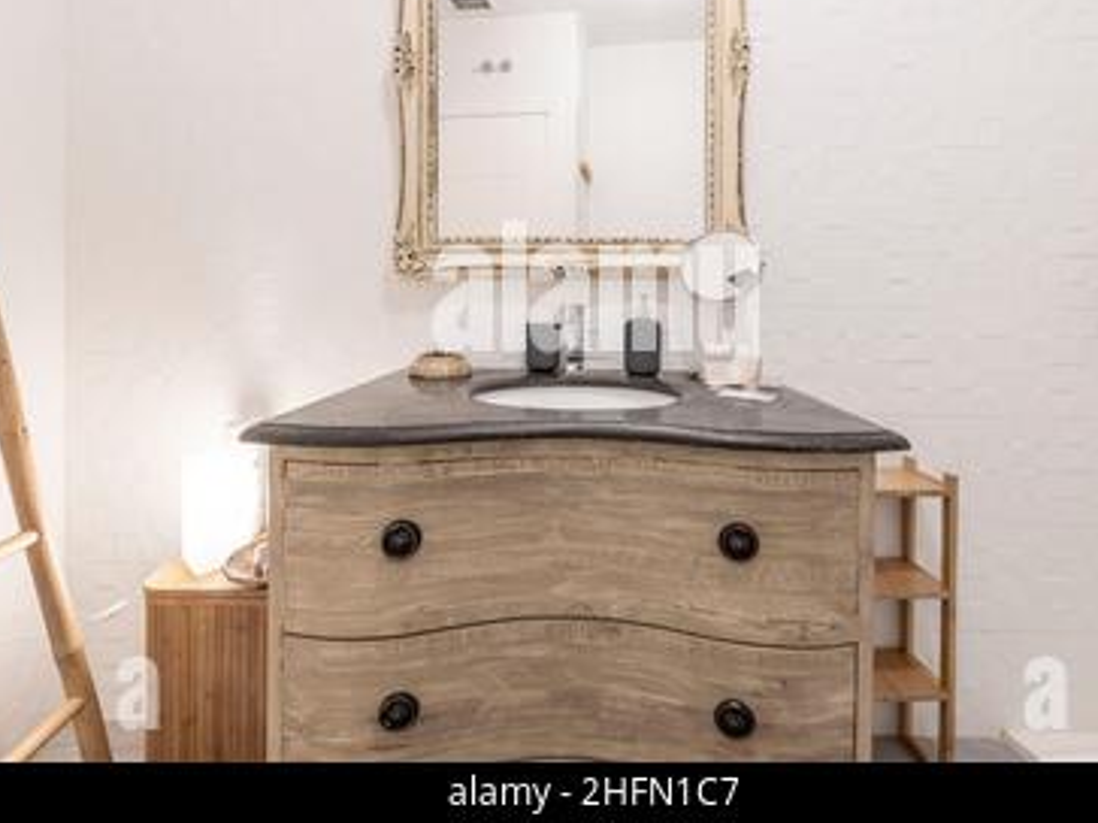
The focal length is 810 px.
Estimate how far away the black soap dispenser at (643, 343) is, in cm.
174.9
